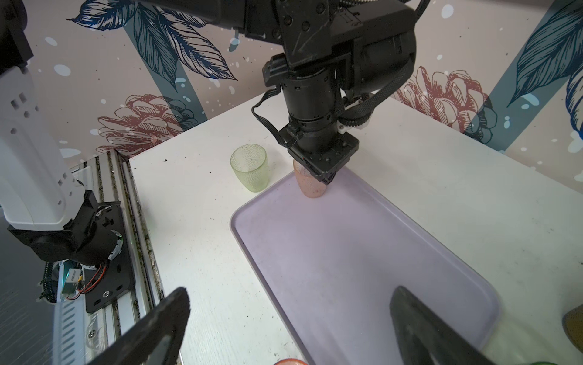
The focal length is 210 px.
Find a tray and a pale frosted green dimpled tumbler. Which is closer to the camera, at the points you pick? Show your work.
Tray: at (332, 250), depth ≈ 35.9 cm
Pale frosted green dimpled tumbler: at (250, 156), depth ≈ 44.3 cm
Depths: 35.9 < 44.3
Closer to the camera: tray
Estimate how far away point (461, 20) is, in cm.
42.5
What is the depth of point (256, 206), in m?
0.424
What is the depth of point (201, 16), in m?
0.137
